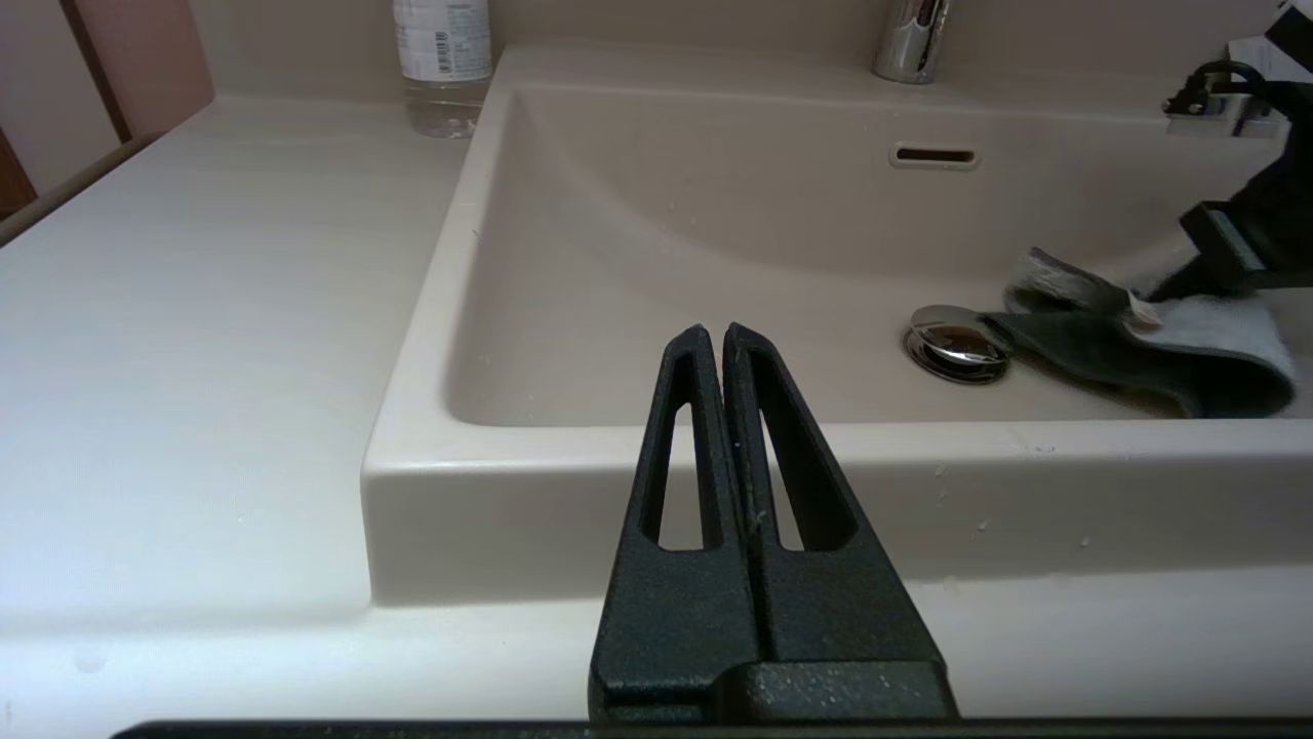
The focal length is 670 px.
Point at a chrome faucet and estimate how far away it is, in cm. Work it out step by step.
Pixel: (914, 65)
Endpoints: (884, 31), (940, 44)
Size in the image = √((940 - 884)² + (44 - 31)²) = 57 px
True size ≈ 4.4 cm
Depth = focal length × true size / size in the image = 670 × 4.4 / 57 = 51.7 cm
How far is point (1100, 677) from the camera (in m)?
0.197
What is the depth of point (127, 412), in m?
0.265
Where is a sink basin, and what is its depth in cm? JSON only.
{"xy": [791, 198], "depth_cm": 48.6}
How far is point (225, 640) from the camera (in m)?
0.190
